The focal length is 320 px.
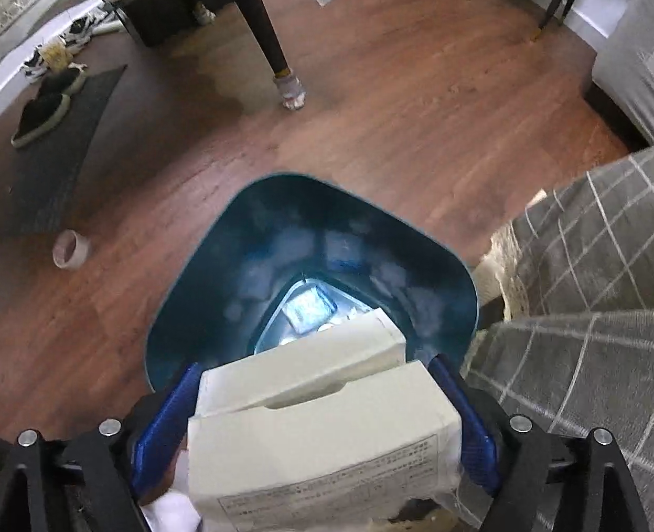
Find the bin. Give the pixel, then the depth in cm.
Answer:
[221, 284], 32.0 cm

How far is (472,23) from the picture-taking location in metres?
0.748

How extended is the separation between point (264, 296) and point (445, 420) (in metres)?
0.421

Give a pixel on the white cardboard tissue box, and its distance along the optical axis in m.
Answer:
[321,447], 0.073 m

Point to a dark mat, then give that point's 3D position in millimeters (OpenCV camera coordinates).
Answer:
[59,148], at (-759, -342, 633)

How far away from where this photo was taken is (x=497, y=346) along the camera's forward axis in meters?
0.160

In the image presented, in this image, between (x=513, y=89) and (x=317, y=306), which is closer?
(x=317, y=306)

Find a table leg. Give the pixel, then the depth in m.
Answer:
[258, 11], 0.399 m

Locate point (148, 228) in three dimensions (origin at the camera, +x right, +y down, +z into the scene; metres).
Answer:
(-0.349, -0.075, 0.558)

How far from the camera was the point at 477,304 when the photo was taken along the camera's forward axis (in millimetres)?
222

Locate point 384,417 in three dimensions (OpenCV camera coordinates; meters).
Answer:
(0.016, 0.040, 0.079)

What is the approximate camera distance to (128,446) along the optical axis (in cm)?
6.1

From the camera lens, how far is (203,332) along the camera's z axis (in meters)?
0.322

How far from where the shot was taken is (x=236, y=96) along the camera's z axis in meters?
0.644

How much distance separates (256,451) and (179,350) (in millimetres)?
230

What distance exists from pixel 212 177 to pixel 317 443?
0.598m

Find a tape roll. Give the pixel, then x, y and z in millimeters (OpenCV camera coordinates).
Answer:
[72,249], at (-560, -40, 544)

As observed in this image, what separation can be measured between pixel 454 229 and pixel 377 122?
0.891ft

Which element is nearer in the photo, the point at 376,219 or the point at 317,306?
the point at 376,219

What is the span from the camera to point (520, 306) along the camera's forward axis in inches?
9.66

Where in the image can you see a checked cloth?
(630,284)

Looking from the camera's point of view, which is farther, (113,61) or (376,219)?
(113,61)

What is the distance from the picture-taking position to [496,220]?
557 millimetres
